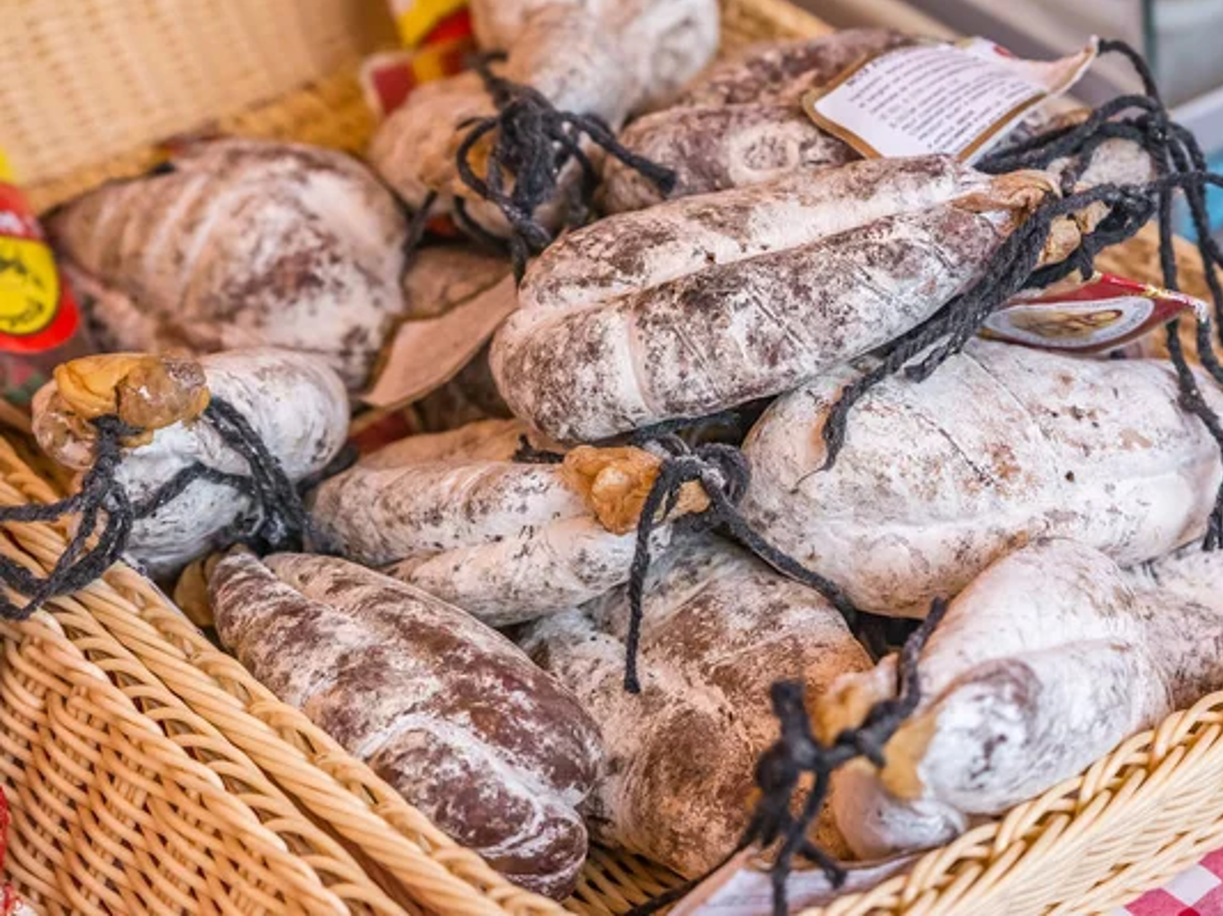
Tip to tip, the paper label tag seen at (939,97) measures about 9.6 cm.
